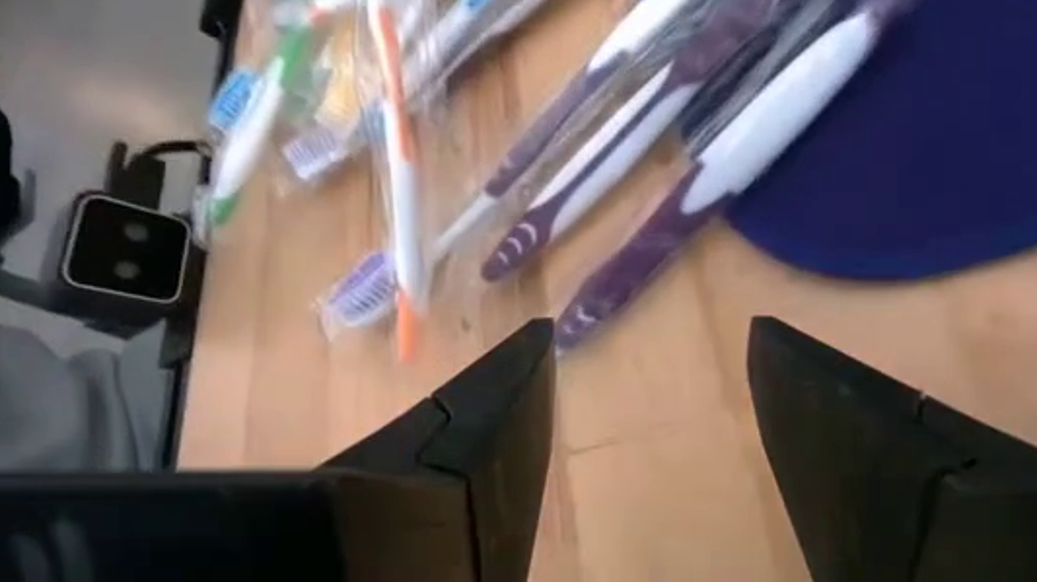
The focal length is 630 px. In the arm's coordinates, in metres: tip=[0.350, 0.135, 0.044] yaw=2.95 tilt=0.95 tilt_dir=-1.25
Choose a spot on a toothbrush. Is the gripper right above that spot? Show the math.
Toothbrush: at (773, 121)
Where the gripper would land: (743, 384)
Offset right in the image ≈ 0.017 m
Offset up in the image ≈ 0.059 m
Image right, in the arm's axes = (cos(yaw), sin(yaw)) = (cos(2.95), sin(2.95)) = (-0.982, 0.190)
Image up, in the arm's axes = (-sin(yaw), cos(yaw)) = (-0.190, -0.982)
Move = offset right · image right + offset up · image up = 0.017 · (-0.982, 0.190) + 0.059 · (-0.190, -0.982) = (-0.028, -0.055) m
Goal = tip + move = (0.350, 0.135) + (-0.028, -0.055) = (0.322, 0.080) m
Length of the move = √((-0.028)² + (-0.055)²) = 0.062 m
Lined up (within 0.02 m)? 0.062 ≥ 0.02, so no
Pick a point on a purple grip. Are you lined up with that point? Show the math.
Purple grip: at (631, 269)
Where the gripper would land: (743, 384)
Offset right in the image ≈ -0.026 m
Offset up in the image ≈ 0.032 m
Image right, in the arm's axes = (cos(yaw), sin(yaw)) = (cos(2.95), sin(2.95)) = (-0.982, 0.190)
Image up, in the arm's axes = (-sin(yaw), cos(yaw)) = (-0.190, -0.982)
Move = offset right · image right + offset up · image up = -0.026 · (-0.982, 0.190) + 0.032 · (-0.190, -0.982) = (0.019, -0.036) m
Goal = tip + move = (0.350, 0.135) + (0.019, -0.036) = (0.369, 0.099) m
Length of the move = √(0.019² + (-0.036)²) = 0.041 m
Lined up (within 0.02 m)? 0.041 ≥ 0.02, so no
